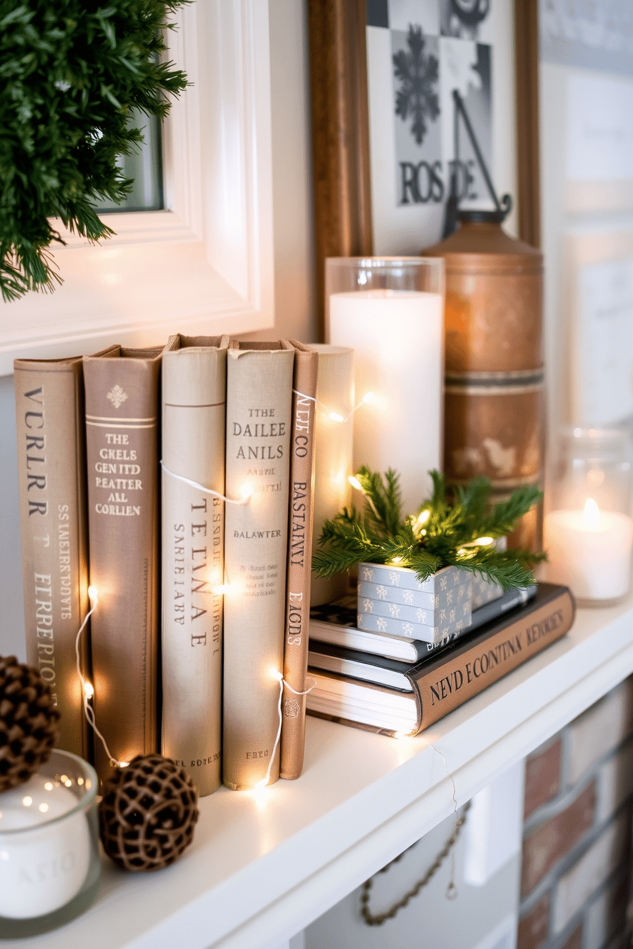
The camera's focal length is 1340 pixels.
greater camera distance (the copper canister near 492,360, the vintage book near 192,552): the copper canister
the green garland near 430,532 vs the fairy light string near 89,685 farther: the green garland
range to the glass candle holder near 392,360: 81.2 cm
real length of the vintage book near 192,552: 21.8 cm
